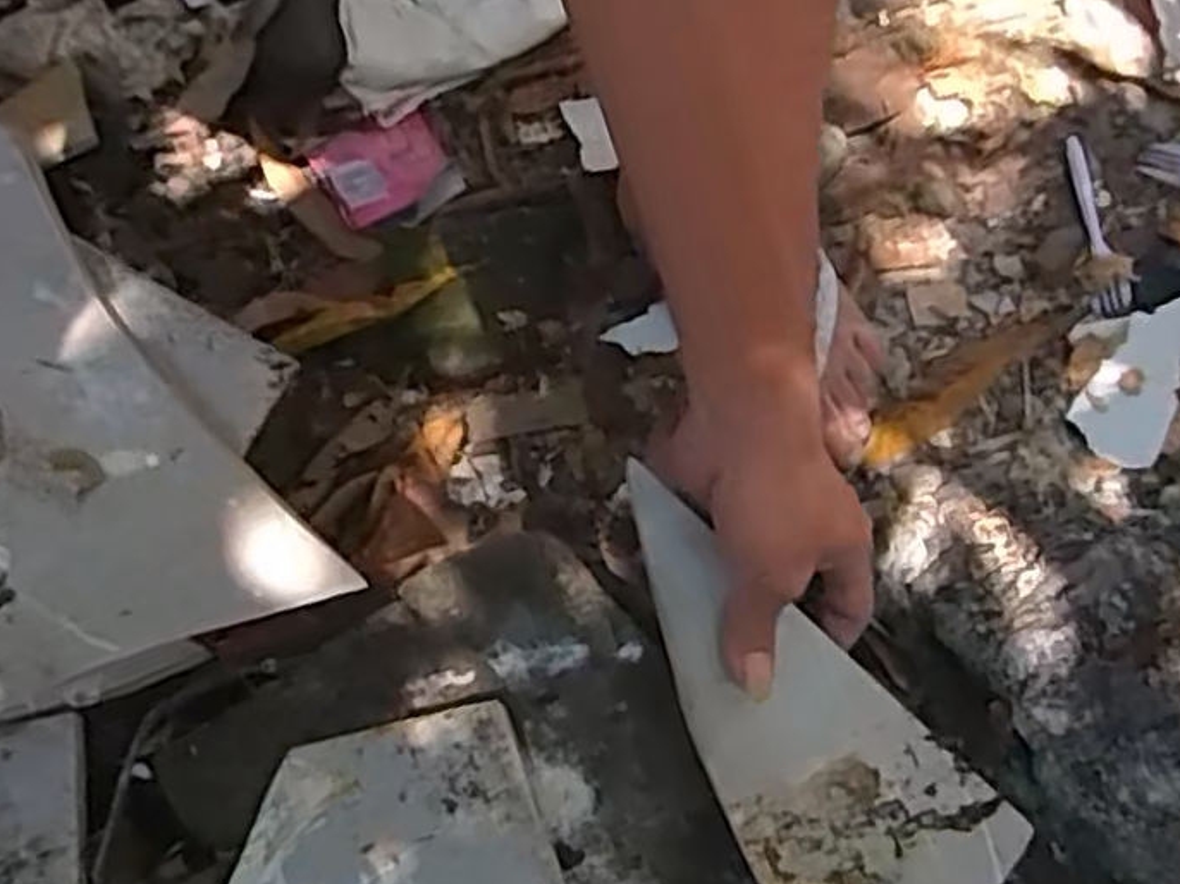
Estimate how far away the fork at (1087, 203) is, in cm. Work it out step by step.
Edge pixels: (1081, 137), (1109, 316)
True size ≈ 11.7 cm
Apparent size = √((1109 - 1081)² + (316 - 137)²) = 181 px
Focal length ≈ 1160 px
Distance = focal length × true size / apparent size = 1160 × 11.7 / 181 = 75.0 cm
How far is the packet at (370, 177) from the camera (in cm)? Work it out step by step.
Edge pixels: (327, 193), (438, 138)
True size ≈ 8.7 cm
Apparent size = √((438 - 327)² + (193 - 138)²) = 124 px
Distance = focal length × true size / apparent size = 1160 × 8.7 / 124 = 81.4 cm
